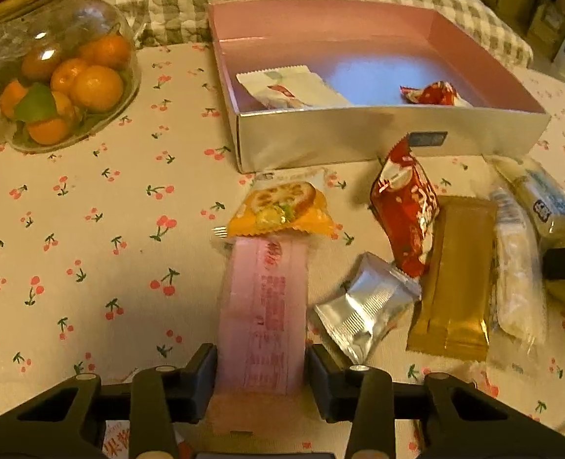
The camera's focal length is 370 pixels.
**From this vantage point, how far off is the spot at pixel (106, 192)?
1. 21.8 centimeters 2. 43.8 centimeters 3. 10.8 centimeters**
1

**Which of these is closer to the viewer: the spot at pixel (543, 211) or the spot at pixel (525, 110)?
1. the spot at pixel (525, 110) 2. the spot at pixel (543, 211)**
2

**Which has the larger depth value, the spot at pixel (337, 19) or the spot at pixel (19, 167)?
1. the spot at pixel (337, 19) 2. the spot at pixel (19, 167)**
1

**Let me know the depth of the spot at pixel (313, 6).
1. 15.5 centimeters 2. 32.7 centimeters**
2

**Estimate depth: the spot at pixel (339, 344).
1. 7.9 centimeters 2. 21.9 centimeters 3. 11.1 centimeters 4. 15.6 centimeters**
4

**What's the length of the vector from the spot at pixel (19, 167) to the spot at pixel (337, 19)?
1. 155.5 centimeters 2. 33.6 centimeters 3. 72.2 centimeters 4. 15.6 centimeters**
2

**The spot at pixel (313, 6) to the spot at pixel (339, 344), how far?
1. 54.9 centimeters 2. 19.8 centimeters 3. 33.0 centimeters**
3

